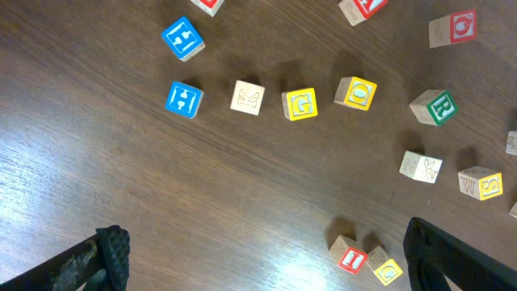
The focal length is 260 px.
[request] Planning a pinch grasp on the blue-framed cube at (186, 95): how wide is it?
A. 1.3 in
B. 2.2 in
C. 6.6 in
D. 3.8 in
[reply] A.
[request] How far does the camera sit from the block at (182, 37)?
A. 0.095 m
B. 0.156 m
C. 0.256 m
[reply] C.
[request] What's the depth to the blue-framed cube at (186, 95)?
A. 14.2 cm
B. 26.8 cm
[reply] B.
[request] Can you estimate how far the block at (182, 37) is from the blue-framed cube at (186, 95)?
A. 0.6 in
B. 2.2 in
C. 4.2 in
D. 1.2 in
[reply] B.
